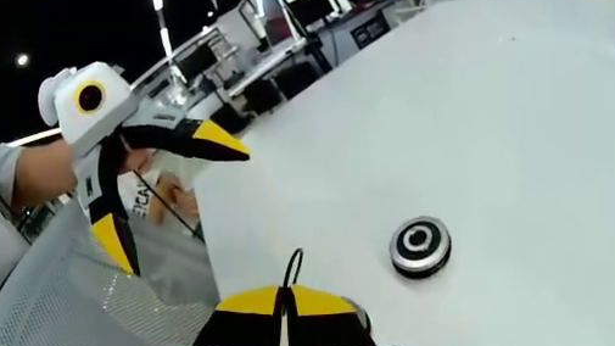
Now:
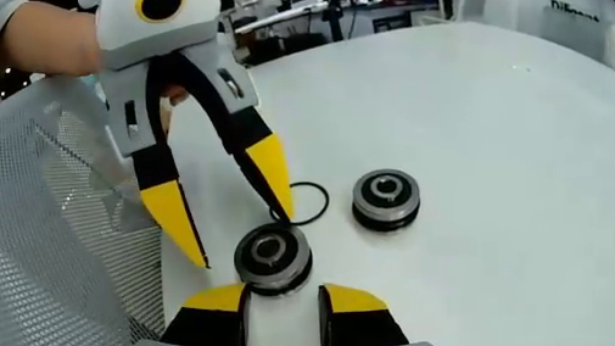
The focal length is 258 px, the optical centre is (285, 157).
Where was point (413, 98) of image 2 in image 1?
[417, 119]
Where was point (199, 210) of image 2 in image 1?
hidden
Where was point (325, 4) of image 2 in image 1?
[303, 40]
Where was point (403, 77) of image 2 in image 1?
[401, 97]
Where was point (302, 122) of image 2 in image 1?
[323, 181]
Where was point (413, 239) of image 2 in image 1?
[452, 274]
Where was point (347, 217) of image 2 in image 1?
[390, 271]
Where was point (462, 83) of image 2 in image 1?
[457, 83]
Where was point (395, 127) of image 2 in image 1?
[410, 161]
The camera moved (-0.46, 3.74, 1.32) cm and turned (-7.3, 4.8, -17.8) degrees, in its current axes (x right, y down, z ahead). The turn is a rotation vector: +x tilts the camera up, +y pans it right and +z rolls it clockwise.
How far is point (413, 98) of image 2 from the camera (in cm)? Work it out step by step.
Match in image 1: (417, 119)
Lens distortion: too large to triangulate
Estimated depth ≈ 27.4 cm
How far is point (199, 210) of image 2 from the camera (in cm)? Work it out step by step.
Match in image 1: hidden, so can't triangulate
Estimated depth ≈ 19.9 cm
